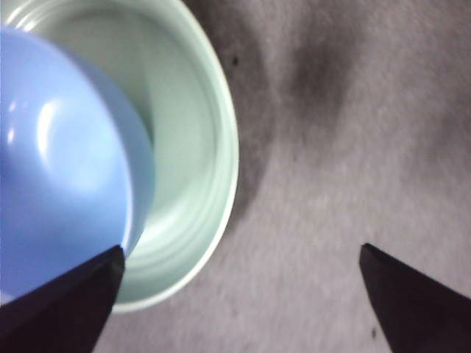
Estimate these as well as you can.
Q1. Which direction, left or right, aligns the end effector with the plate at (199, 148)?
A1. Left

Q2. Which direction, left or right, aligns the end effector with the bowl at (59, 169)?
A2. Left

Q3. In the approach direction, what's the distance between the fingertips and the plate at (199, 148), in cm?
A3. 8.0 centimetres

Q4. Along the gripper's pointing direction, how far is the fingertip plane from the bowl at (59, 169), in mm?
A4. 99 millimetres

